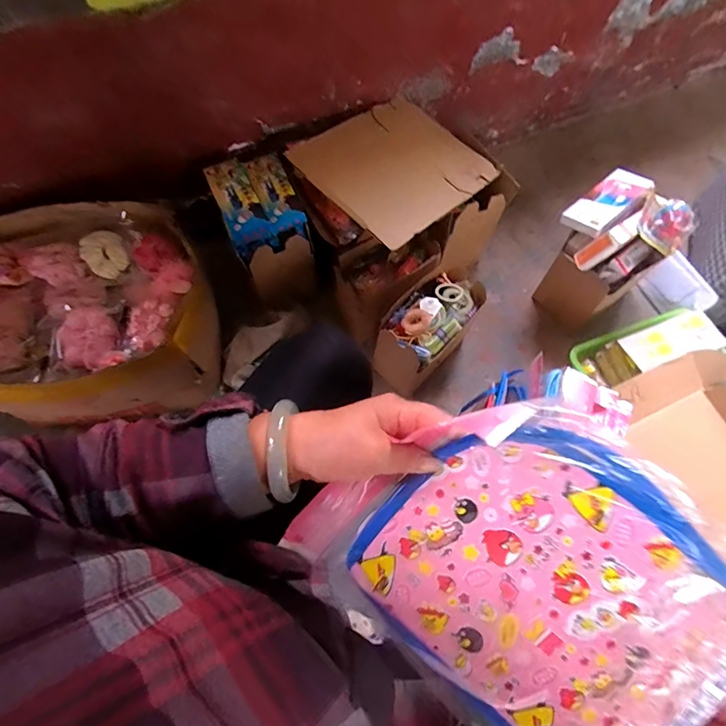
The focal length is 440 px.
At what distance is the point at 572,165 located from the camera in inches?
50.11

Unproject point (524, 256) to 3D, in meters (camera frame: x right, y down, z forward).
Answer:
(0.411, -0.270, 1.121)

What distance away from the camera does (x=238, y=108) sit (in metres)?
0.819

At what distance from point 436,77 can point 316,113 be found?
0.291 meters

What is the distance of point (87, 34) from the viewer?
0.630m

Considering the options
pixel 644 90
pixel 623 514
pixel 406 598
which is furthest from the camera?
pixel 644 90

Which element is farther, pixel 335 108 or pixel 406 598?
pixel 335 108

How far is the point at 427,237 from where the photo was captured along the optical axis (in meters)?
0.878

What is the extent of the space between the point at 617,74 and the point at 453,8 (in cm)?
69.2

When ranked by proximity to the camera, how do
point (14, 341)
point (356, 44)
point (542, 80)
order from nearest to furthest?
point (14, 341) → point (356, 44) → point (542, 80)

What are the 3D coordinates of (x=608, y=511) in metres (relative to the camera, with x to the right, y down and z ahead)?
(0.162, 0.098, 0.291)

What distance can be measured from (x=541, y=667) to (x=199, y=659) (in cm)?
23.4

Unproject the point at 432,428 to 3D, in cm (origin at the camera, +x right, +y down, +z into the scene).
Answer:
(4.9, 4.6, 30.8)

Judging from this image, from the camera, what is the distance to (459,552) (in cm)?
32.0

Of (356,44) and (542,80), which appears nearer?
(356,44)

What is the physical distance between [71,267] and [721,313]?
4.265 ft

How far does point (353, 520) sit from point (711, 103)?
5.949ft

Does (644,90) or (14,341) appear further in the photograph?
(644,90)

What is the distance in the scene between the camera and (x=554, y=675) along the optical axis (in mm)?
306

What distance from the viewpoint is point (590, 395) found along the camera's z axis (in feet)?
1.892

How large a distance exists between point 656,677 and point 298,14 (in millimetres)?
984

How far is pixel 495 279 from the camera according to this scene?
1064mm

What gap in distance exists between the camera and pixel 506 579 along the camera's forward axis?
0.310 metres
